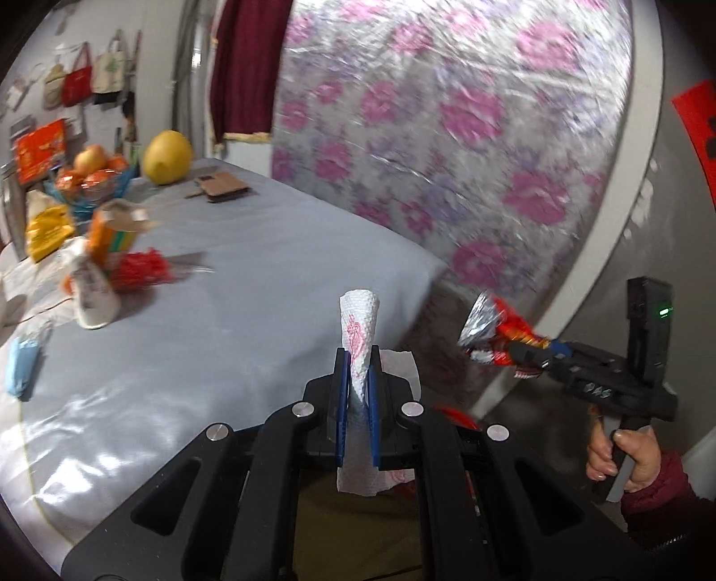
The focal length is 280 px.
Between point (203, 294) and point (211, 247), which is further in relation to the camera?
point (211, 247)

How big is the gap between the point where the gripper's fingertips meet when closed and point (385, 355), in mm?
14

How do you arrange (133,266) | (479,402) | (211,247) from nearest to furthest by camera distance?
(133,266)
(211,247)
(479,402)

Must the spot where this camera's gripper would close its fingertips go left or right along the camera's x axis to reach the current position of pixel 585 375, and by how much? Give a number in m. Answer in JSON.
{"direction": "right", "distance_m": 0.164}

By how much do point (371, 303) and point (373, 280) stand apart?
14.9 centimetres

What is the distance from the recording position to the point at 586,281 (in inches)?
15.16

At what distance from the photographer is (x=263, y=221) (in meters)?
0.378

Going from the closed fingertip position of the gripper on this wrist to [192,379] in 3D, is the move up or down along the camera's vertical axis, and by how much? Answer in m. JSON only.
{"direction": "down", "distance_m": 0.036}

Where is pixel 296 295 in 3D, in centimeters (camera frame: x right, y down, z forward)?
(-6.1, 0.9, 26.5)

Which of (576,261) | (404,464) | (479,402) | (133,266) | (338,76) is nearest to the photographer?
(404,464)

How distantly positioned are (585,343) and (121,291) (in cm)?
79.7

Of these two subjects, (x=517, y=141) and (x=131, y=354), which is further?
(x=517, y=141)

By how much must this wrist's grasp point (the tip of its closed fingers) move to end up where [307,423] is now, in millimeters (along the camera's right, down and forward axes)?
(-15, 5, -59)

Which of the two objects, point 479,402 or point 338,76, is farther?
point 479,402

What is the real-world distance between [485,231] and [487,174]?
9.7 centimetres

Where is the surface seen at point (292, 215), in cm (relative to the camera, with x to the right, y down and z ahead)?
(-10.1, -10.8, 40.1)

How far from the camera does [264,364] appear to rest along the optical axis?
0.198m

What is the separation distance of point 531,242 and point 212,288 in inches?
17.49

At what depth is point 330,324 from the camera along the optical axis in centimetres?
24.2

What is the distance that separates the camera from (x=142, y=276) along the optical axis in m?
0.227

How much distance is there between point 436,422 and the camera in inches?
2.75

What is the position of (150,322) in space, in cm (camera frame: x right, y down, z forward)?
(-19.6, 3.4, 20.3)

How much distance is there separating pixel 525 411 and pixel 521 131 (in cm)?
69.3

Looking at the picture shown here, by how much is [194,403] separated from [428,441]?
171mm

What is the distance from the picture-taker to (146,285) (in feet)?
0.779

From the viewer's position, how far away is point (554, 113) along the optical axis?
26.1 cm

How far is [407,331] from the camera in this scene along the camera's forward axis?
0.885 ft
